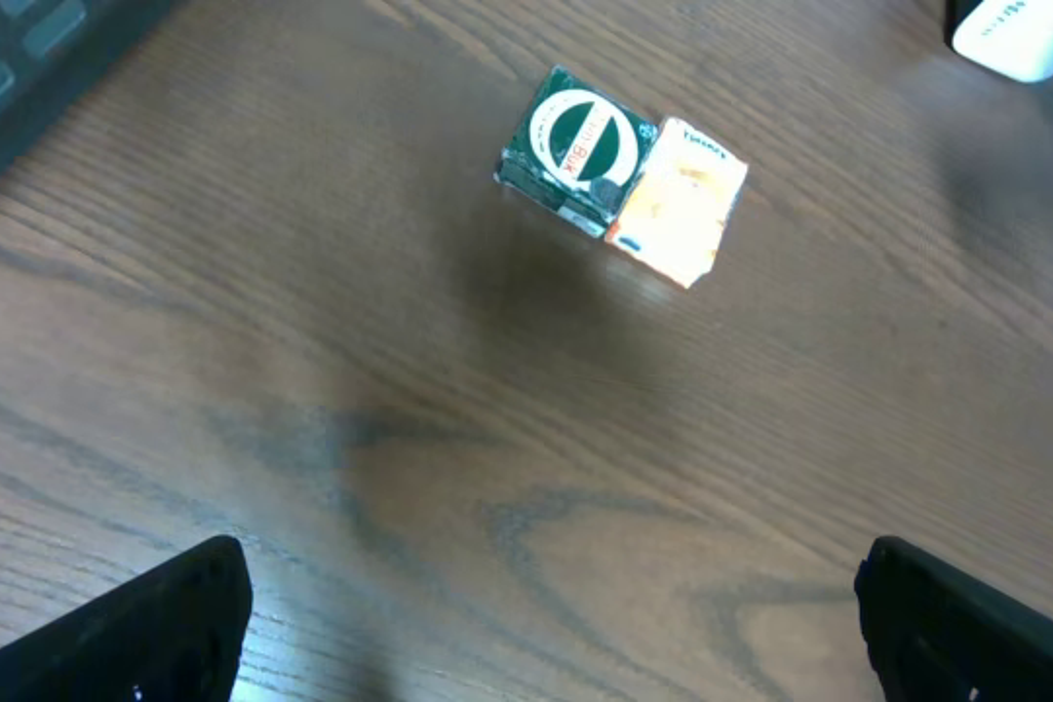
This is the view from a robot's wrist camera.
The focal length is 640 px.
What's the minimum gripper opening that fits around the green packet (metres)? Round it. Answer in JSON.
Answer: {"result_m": 0.06}
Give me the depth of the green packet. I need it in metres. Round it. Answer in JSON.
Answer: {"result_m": 0.31}
